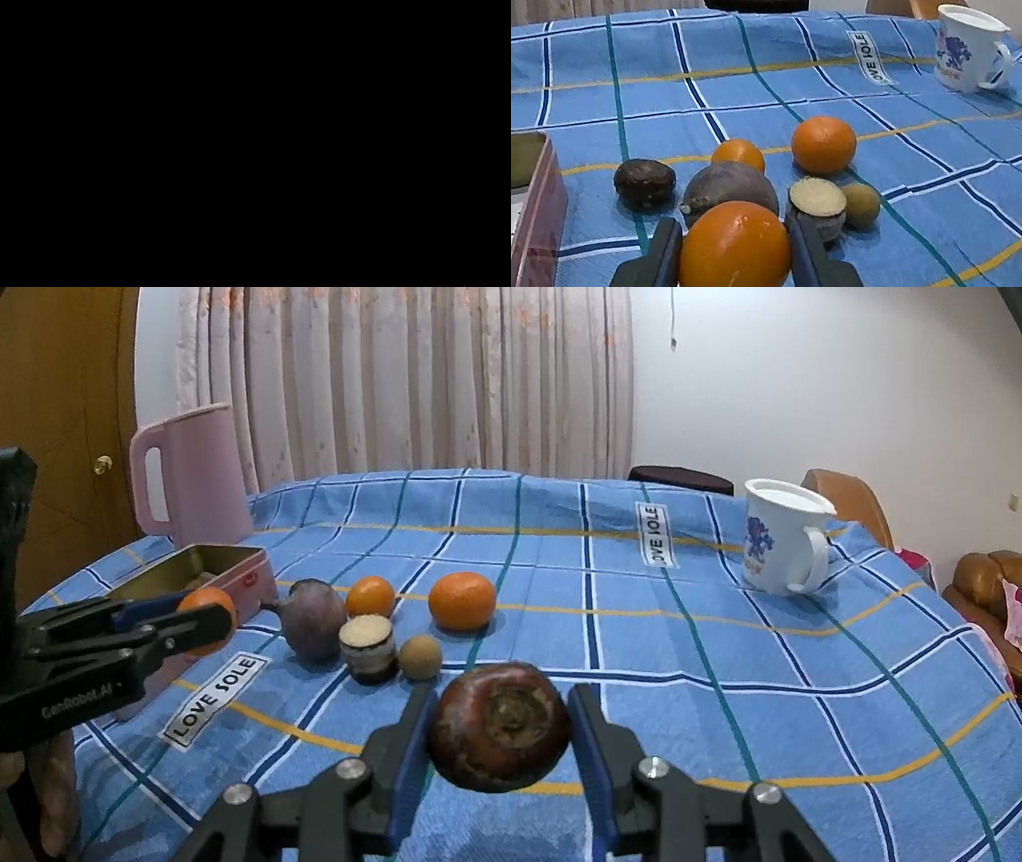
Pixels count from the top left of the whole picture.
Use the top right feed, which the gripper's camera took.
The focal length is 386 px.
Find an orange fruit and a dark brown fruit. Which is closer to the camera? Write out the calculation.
Orange fruit: pixel (733, 263), depth ≈ 10.2 cm
Dark brown fruit: pixel (644, 184), depth ≈ 22.4 cm
Compare the depths: 10.2 < 22.4
Answer: orange fruit
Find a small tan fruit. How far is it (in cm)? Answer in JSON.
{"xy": [862, 205], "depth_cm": 21.5}
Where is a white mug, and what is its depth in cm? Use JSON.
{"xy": [971, 56], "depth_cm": 40.9}
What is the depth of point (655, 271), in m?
0.090
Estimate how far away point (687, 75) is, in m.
0.417
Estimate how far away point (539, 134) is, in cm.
21.8
